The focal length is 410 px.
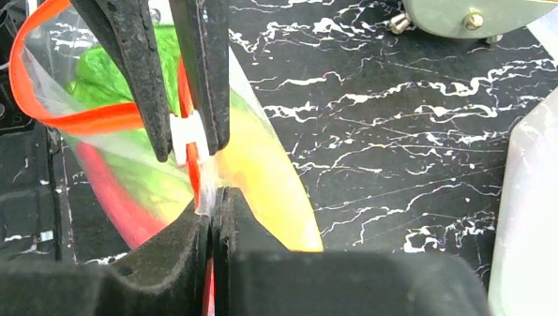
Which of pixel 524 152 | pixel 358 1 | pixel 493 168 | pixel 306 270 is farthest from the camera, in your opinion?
pixel 358 1

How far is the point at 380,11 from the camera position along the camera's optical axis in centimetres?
60.9

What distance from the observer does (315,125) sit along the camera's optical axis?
1.560 feet

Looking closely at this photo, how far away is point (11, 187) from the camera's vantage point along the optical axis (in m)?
0.355

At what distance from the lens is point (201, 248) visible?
0.101 m

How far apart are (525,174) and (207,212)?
16.55 inches

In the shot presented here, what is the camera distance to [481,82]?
58.3 cm

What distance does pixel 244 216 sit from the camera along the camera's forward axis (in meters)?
0.110

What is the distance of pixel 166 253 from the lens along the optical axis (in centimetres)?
8.3

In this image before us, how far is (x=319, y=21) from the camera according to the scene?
567mm

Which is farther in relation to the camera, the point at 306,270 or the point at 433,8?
the point at 433,8

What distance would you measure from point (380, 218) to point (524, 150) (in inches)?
6.99

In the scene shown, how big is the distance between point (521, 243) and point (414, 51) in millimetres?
299

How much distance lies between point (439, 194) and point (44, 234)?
407mm

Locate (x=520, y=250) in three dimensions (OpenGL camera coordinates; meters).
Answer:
(0.213, -0.083, -0.385)

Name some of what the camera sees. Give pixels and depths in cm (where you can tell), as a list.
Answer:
- small white slider [186, 132]: 11.0 cm
- zipper [83, 119]

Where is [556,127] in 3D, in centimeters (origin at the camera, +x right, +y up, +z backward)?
(26.7, 3.0, -41.8)

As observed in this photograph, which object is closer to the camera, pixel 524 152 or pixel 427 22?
pixel 524 152
